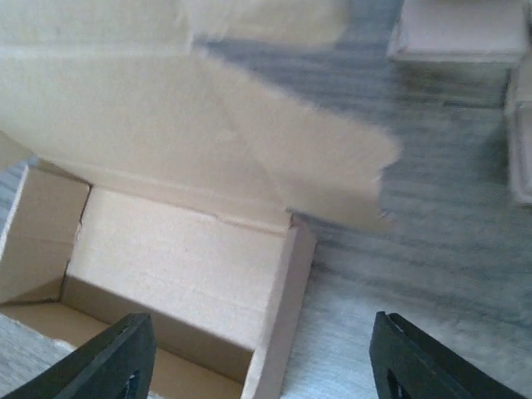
The fingertips would draw even with the paper box at [151, 208] after a forward move of 15.2cm.
The paper box at [151, 208] lies to the gripper's left.
